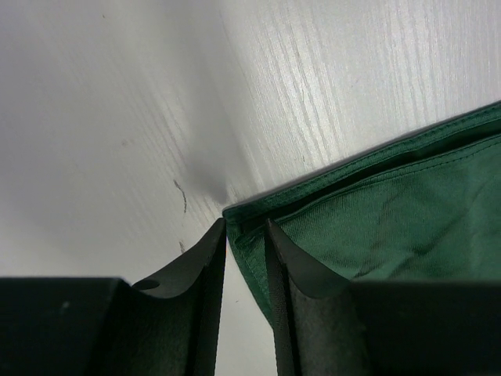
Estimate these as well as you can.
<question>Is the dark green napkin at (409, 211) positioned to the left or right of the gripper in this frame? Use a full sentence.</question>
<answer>Relative to the end effector, the dark green napkin at (409, 211) falls on the right.</answer>
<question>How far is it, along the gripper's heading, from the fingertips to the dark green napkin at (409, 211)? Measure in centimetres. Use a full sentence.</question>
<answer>To be level with the dark green napkin at (409, 211), the gripper must still advance 1.8 cm.</answer>
